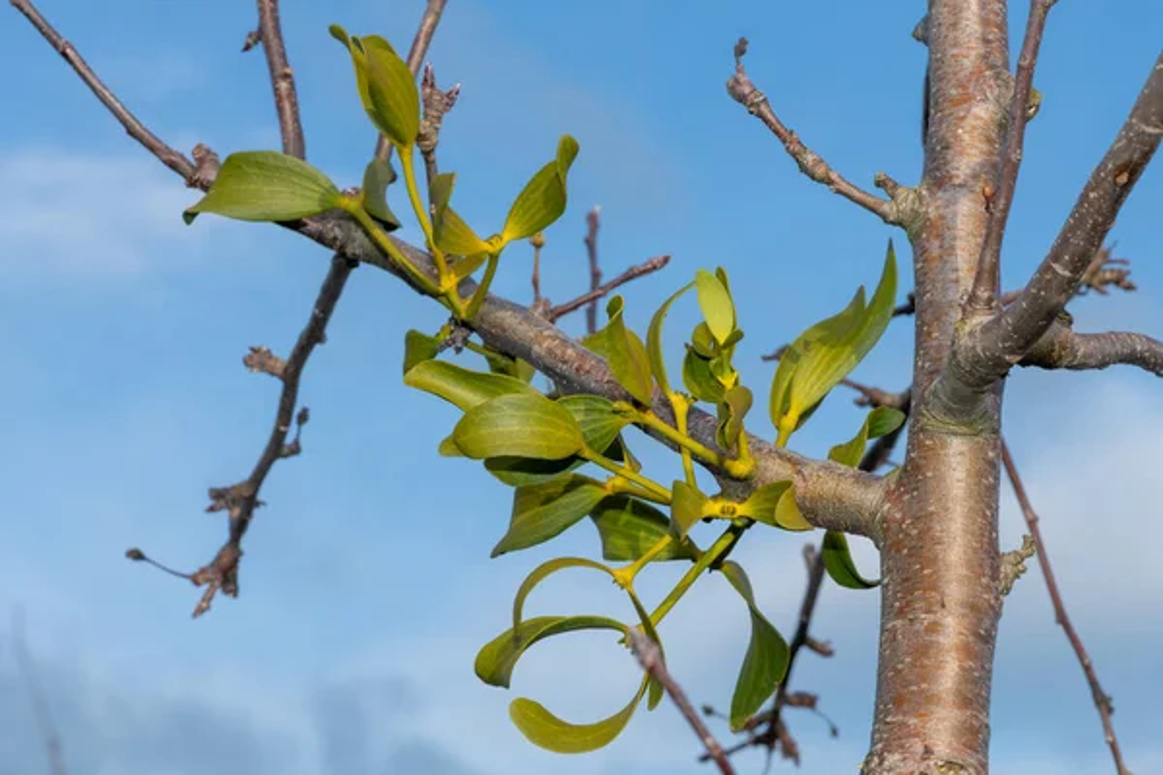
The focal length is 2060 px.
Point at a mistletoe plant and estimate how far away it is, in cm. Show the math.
Pixel: (582, 429)
Edge pixels: (332, 28), (785, 667)
Size in pixels = √((785 − 332)² + (667 − 28)²) = 783 px
Real size ≈ 19.6 cm
Distance = focal length × real size / size in pixels = 2060 × 19.6 / 783 = 51.6 cm
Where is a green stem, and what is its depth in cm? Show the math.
Pixel: (421, 210)
Edge pixels: (402, 150), (444, 285)
Size in pixels = √((444 − 402)² + (285 − 150)²) = 141 px
Real size ≈ 3.6 cm
Distance = focal length × real size / size in pixels = 2060 × 3.6 / 141 = 52.6 cm
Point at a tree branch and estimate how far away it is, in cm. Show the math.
Pixel: (801, 150)
Edge pixels: (731, 76), (898, 223)
Size in pixels = √((898 − 731)² + (223 − 76)²) = 222 px
Real size ≈ 6.1 cm
Distance = focal length × real size / size in pixels = 2060 × 6.1 / 222 = 56.6 cm
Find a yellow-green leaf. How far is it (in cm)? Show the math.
Pixel: (756, 655)
Edge pixels: (741, 566), (741, 729)
Size in pixels = 729 − 566 = 163 px
Real size ≈ 4.2 cm
Distance = focal length × real size / size in pixels = 2060 × 4.2 / 163 = 53.1 cm
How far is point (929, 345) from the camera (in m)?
0.507
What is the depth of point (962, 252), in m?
0.525
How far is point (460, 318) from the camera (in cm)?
54.1
